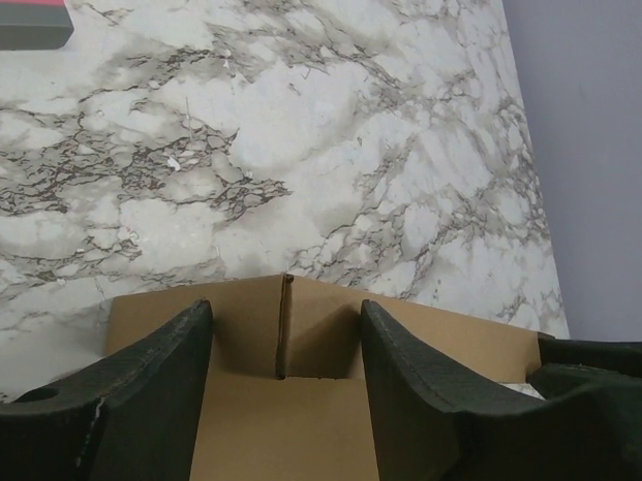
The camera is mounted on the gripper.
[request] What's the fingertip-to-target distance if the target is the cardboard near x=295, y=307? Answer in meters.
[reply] 0.021 m
